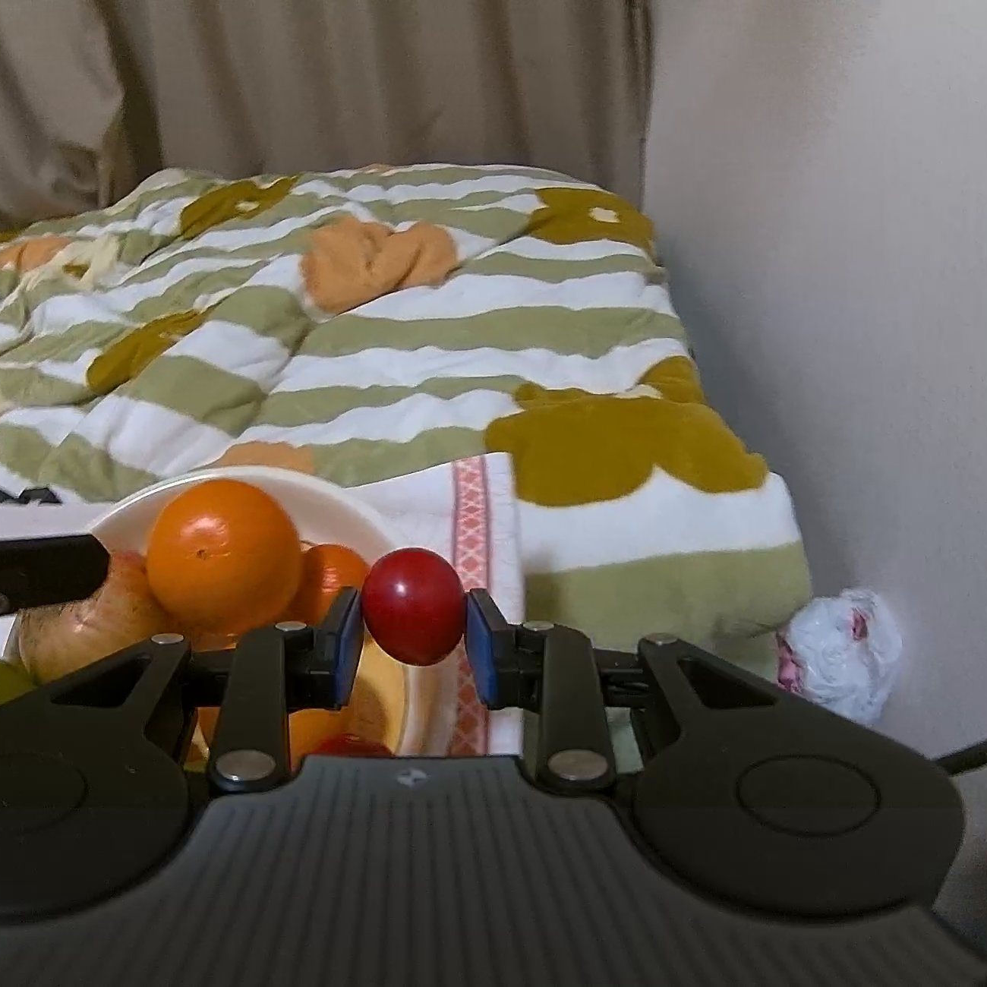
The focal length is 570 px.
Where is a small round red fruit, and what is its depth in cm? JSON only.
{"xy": [414, 607], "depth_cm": 13.1}
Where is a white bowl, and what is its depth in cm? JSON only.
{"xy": [127, 504], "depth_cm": 25.1}
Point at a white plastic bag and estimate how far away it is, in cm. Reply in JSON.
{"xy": [841, 652], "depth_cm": 42.8}
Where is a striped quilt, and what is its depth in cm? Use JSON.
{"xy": [325, 342], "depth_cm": 69.4}
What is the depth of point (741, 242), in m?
0.685
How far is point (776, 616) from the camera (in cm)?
33.7
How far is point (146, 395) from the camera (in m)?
0.568
